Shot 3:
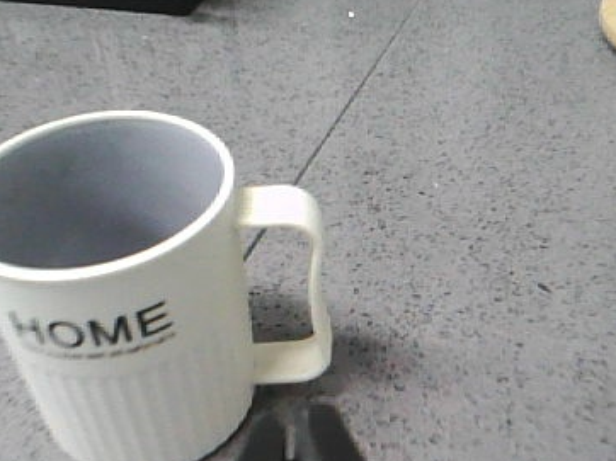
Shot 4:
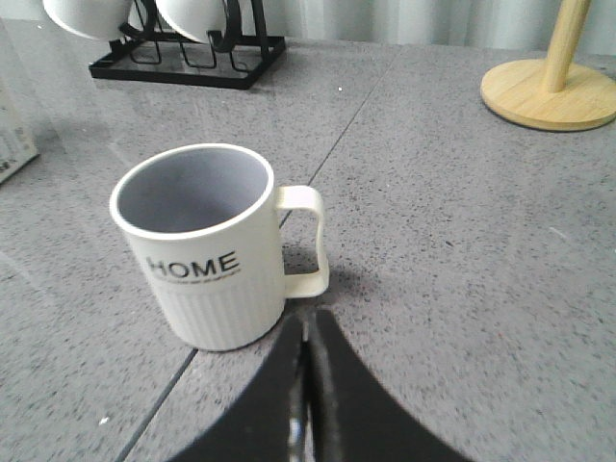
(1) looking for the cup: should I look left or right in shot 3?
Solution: left
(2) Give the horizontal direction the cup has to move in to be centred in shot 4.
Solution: right
